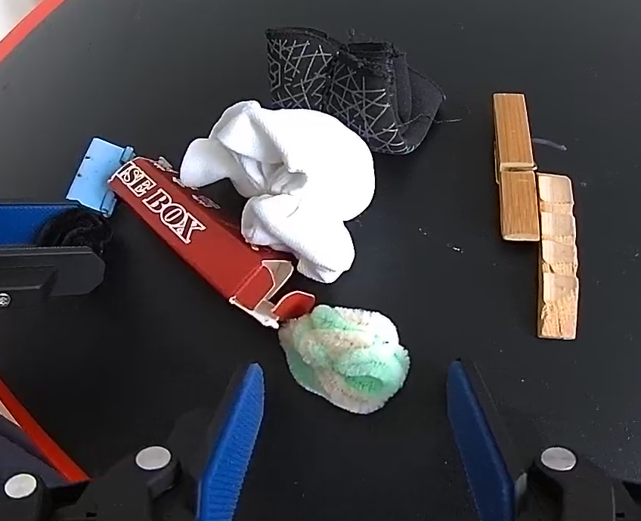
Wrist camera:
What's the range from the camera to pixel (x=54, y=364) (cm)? 15.0 centimetres.
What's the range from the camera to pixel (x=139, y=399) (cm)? 13.9 centimetres.
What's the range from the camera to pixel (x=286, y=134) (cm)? 11.5 centimetres.
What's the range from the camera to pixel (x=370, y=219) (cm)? 15.4 centimetres.
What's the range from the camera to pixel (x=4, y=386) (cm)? 15.0 centimetres.
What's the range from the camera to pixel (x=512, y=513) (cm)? 6.6 centimetres.
